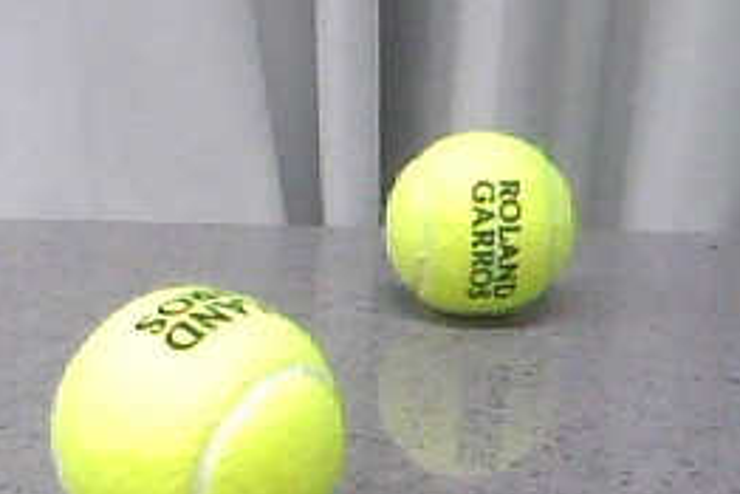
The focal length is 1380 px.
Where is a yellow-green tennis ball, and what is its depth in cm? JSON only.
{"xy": [199, 436], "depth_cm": 29.9}
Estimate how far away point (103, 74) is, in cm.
64.1
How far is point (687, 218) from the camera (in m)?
0.651
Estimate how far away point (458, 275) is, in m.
0.498
